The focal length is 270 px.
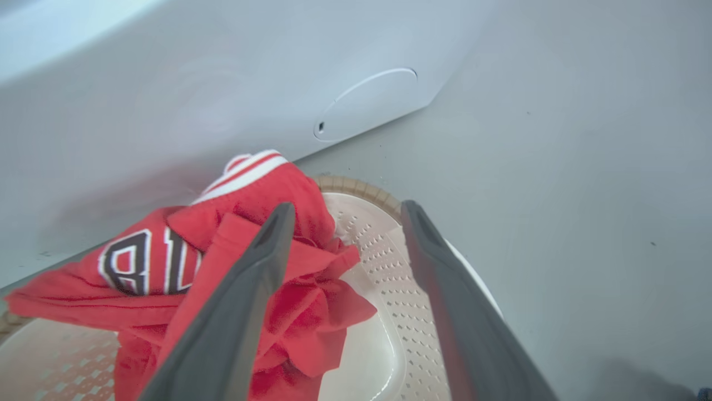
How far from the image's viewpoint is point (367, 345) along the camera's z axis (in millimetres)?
296

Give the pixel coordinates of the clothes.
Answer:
[312, 311]

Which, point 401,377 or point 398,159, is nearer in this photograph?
point 401,377

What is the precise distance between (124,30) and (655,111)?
669 millimetres

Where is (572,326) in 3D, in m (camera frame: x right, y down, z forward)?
(0.270, 0.165, 0.329)

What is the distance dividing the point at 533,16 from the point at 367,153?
39.4 cm

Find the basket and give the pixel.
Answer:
[409,311]

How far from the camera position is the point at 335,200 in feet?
0.70

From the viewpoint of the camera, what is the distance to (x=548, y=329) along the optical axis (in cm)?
32.6

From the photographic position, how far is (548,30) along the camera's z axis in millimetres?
448

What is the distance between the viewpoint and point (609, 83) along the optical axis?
1.401 feet

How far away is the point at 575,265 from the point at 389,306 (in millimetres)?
265

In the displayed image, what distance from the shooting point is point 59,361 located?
17.4 cm

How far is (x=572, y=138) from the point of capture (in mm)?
396

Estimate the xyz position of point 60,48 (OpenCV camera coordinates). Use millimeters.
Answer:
(-124, -61, 107)

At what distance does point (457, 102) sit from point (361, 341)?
34.1cm

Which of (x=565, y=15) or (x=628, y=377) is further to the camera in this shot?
(x=565, y=15)

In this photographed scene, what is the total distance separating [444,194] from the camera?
14.22 inches

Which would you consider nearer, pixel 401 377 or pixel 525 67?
pixel 401 377
